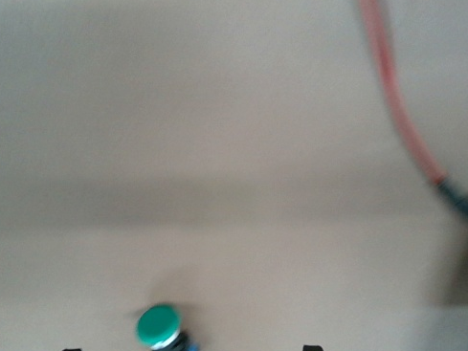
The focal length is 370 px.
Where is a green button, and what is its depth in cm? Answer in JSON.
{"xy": [159, 323], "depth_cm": 31.3}
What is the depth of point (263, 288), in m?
0.318
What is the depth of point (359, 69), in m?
0.226
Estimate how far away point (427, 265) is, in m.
0.305
